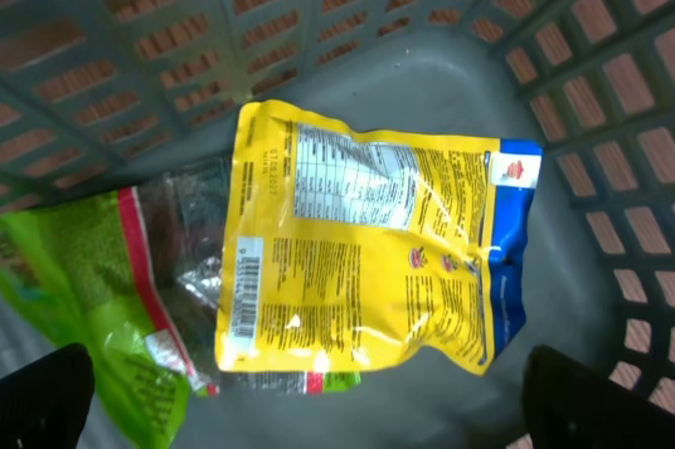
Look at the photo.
Question: Along the approach direction, how far must the gripper still advance to reach the barcode at (248, 247)?
Answer: 0.098 m.

Question: Robot, is the packet at (378, 230) under 0.3 m from your finger tips? (Y/N)
Answer: Y.

Question: sideways offset the barcode at (248, 247) vs gripper
Answer: Left by 0.025 m.

